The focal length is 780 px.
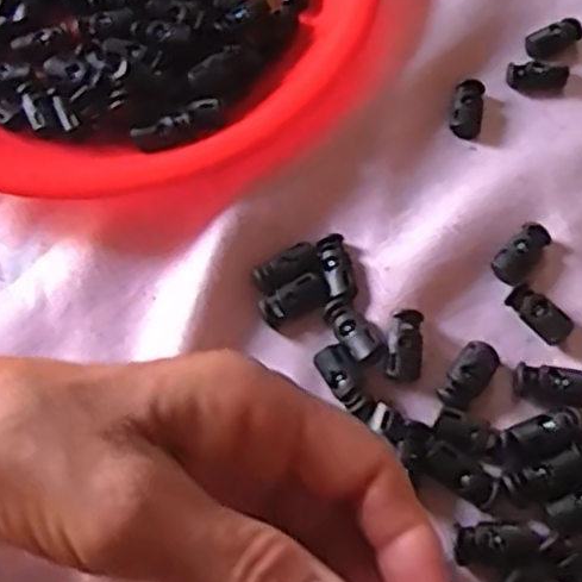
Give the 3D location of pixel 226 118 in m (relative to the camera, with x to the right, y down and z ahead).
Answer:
(-0.029, -0.077, 0.340)

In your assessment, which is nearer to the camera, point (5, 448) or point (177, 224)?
point (5, 448)

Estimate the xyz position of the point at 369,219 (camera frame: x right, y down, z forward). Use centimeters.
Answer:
(3.4, -3.1, 33.4)

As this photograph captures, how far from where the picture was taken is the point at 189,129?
13.34 inches

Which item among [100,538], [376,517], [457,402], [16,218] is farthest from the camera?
[16,218]

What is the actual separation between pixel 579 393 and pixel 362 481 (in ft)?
0.408

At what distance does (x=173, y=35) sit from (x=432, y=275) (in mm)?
159

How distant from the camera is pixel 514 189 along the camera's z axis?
1.109 ft

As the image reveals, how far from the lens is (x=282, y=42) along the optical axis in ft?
1.194

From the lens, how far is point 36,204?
0.339m

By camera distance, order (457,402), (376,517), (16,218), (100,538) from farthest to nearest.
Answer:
(16,218) → (457,402) → (376,517) → (100,538)

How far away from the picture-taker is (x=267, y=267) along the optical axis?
1.060ft

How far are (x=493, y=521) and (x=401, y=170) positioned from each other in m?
0.145

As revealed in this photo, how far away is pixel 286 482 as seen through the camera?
232 millimetres

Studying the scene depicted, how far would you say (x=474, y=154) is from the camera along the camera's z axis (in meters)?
0.348

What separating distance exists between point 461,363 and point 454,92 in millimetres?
127

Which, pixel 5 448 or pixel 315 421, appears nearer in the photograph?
pixel 5 448

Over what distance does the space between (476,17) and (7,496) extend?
29.7 centimetres

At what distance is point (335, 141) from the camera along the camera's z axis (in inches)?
13.20

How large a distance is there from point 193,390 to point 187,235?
0.128m

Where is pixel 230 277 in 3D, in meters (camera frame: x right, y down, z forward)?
(-0.025, -0.006, 0.321)

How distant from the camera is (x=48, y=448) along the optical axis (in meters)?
0.191

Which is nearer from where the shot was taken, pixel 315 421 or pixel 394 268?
pixel 315 421
